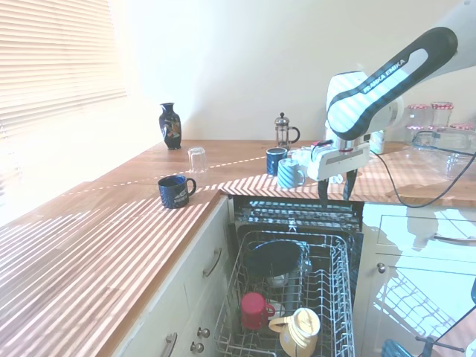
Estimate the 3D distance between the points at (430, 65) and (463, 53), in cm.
4.6
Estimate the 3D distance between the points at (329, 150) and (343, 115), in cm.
15.7
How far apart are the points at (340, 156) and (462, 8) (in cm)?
38.0
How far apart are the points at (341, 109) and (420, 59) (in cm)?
15.4
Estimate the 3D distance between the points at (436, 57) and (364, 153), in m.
0.364
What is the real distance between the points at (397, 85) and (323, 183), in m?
0.318
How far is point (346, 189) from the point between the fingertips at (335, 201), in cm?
5.0
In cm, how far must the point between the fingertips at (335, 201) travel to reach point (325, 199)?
5.9
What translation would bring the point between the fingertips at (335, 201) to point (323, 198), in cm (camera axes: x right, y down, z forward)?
-4.5, -1.3, -3.8
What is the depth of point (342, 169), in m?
0.778
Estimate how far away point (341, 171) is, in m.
0.777
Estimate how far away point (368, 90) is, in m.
0.546
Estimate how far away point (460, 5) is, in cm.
45.4
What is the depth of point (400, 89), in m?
0.509
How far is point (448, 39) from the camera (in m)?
0.450
